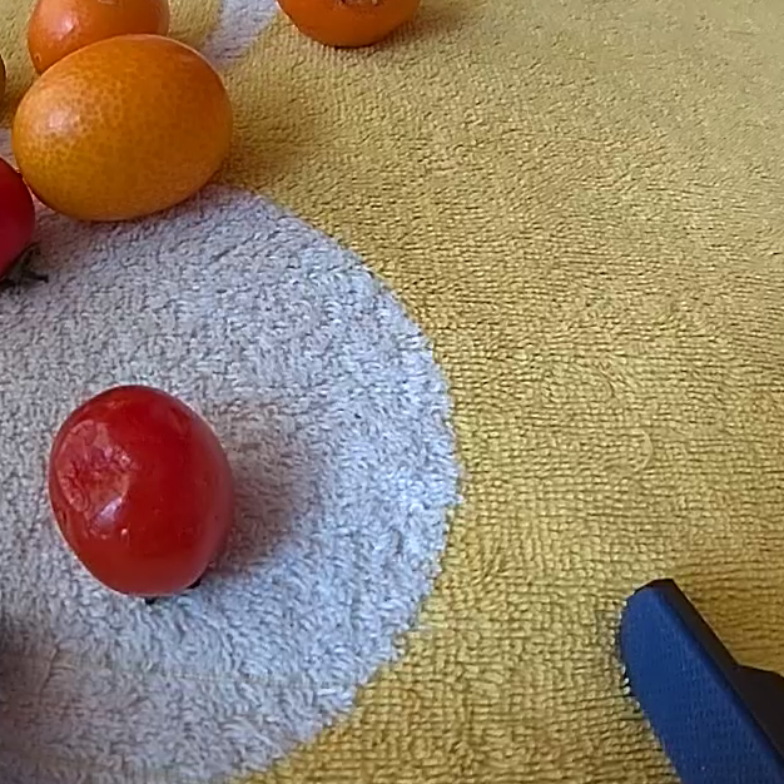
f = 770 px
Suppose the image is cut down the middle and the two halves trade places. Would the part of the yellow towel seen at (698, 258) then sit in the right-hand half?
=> no
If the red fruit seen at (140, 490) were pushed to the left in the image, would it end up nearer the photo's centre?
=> no
